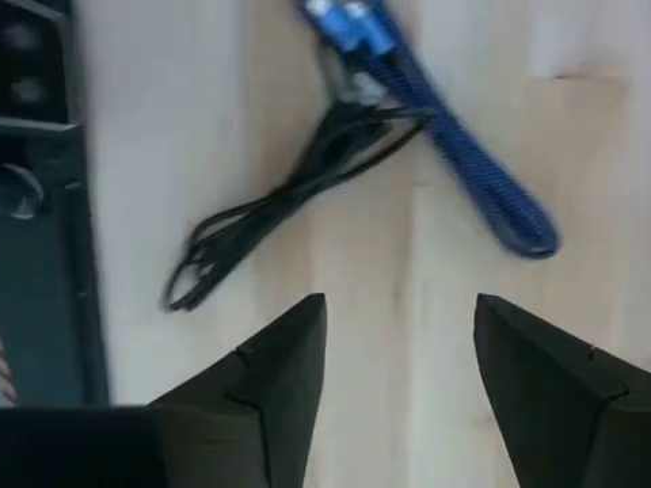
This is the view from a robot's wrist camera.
What's the distance to point (440, 205) from the camera position? [millimeters]
183

I need to know: is point (232, 465) nearer the camera than point (170, 273) is? Write 1 for yes and 0 for no.
1

Looking at this photo, what's the depth of point (388, 283)? [millimeters]
191

Estimate the camera's range to point (190, 83). [millimeters]
183

how far away is point (621, 294) from the camera in this shot
[millimeters]
182

